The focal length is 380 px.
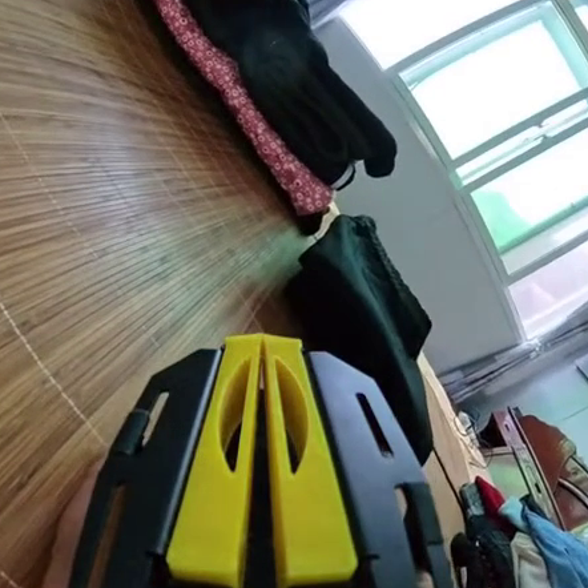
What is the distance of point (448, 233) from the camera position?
3.308m

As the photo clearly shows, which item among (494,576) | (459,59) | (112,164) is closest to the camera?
(112,164)

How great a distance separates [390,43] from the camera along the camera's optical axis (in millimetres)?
3038

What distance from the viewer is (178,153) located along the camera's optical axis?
0.543 m

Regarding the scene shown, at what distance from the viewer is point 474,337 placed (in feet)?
11.676

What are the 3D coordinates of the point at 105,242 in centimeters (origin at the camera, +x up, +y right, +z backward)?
(4.6, -15.6, -29.0)

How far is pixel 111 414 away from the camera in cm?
20.8

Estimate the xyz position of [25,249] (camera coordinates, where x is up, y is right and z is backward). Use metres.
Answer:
(0.035, -0.176, -0.210)

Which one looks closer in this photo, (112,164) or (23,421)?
(23,421)

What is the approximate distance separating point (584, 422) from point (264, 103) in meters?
3.536

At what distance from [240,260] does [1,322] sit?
1.254 feet

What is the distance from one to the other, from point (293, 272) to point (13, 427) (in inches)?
24.54

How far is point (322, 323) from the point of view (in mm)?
613

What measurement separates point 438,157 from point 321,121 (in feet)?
9.226

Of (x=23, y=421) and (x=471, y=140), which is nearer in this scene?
(x=23, y=421)

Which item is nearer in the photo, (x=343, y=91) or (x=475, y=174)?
(x=343, y=91)

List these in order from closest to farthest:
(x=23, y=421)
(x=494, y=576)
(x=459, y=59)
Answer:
(x=23, y=421)
(x=494, y=576)
(x=459, y=59)

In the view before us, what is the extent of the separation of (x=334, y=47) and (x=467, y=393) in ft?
11.398

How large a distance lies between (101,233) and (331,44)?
3449mm

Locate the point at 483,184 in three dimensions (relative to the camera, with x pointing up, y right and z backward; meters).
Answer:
(1.061, 1.785, -3.279)

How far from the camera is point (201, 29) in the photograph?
824 millimetres

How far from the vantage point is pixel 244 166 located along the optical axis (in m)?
0.839

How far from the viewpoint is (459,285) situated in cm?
343.0
